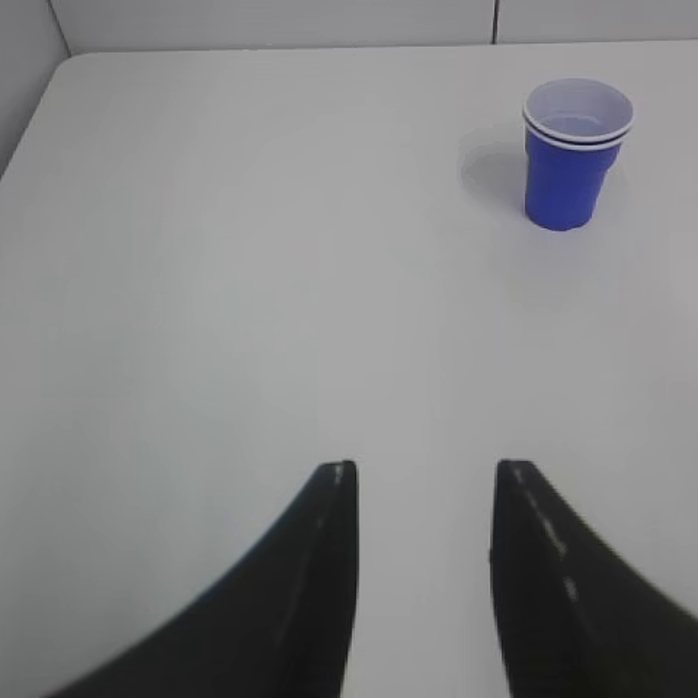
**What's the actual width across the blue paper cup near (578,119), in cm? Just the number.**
5.8

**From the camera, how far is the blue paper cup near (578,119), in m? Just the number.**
0.512

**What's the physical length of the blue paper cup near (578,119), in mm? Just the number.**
102

